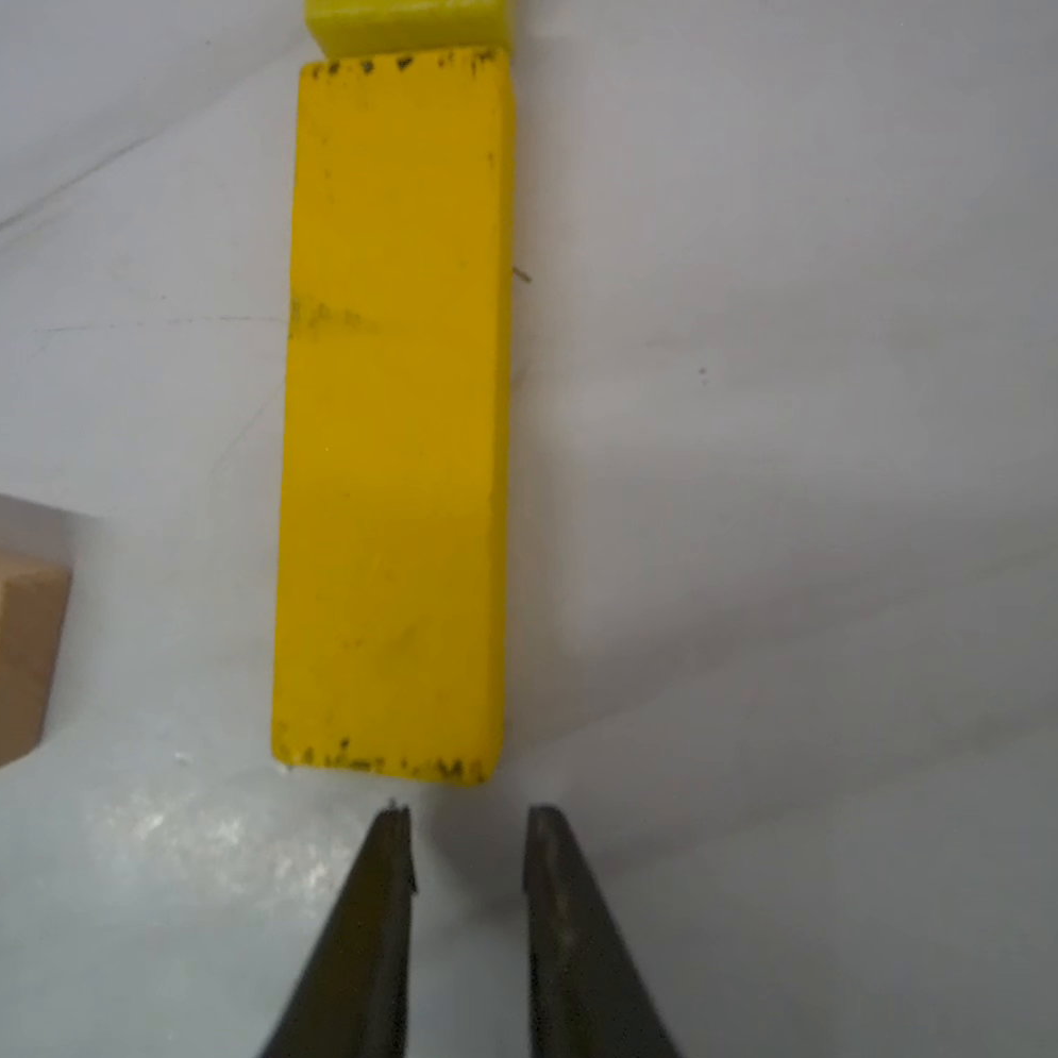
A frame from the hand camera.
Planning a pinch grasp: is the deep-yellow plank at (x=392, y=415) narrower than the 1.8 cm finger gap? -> no
